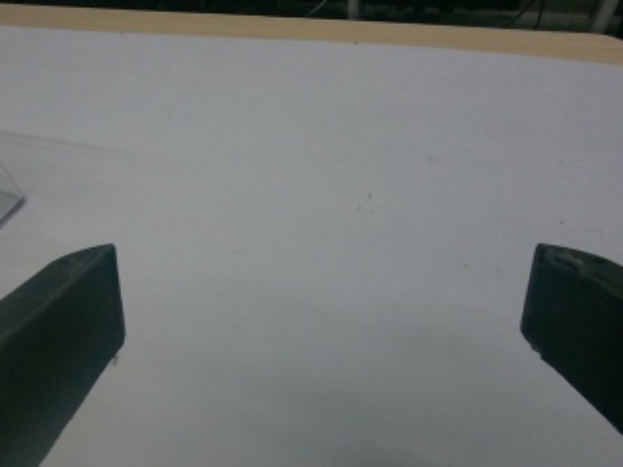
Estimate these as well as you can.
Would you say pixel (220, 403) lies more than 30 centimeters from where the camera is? No.
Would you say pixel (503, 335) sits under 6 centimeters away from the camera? No.
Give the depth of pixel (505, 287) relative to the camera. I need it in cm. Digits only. 17.0
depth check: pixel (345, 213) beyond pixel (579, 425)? Yes.
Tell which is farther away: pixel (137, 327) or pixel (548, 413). pixel (137, 327)
